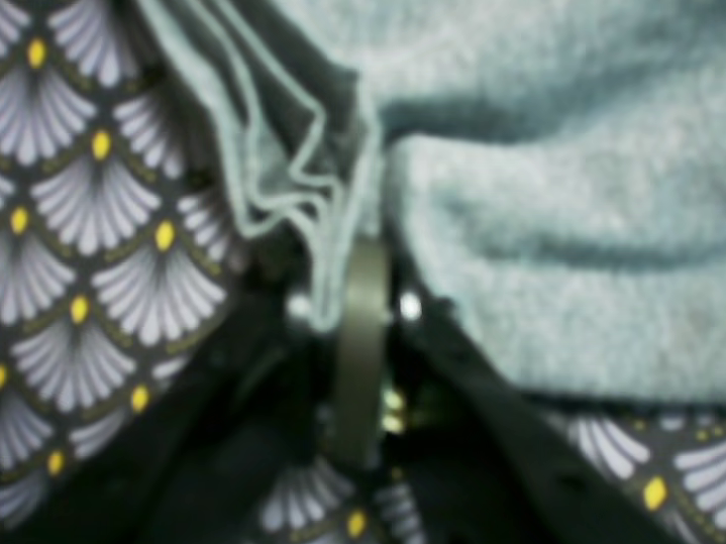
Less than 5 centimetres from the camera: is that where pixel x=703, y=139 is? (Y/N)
N.
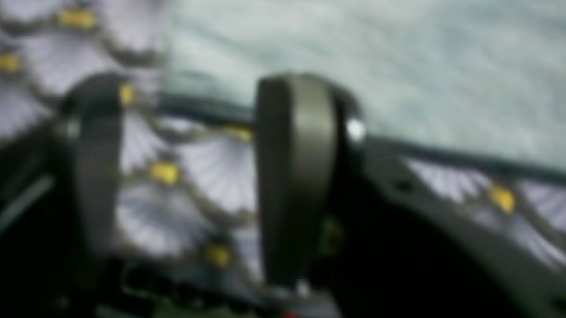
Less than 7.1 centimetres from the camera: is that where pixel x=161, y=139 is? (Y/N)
N.
